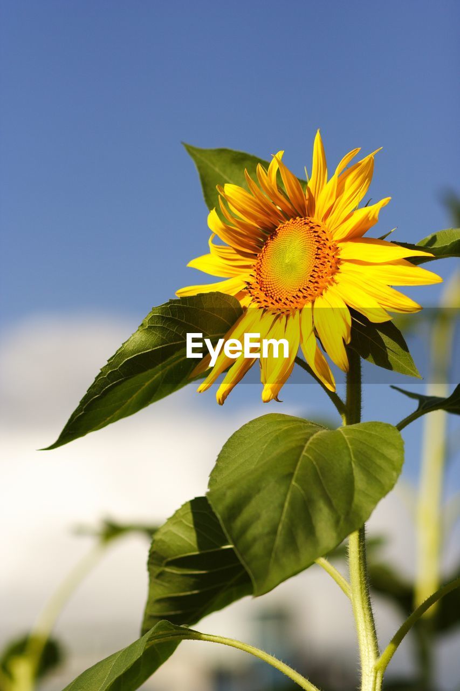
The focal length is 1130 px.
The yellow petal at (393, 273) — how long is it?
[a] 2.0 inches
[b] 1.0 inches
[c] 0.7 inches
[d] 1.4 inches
[a] 2.0 inches
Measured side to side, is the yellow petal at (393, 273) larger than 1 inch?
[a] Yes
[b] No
[b] No
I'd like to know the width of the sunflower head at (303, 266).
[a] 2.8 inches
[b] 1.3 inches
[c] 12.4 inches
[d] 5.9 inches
[d] 5.9 inches
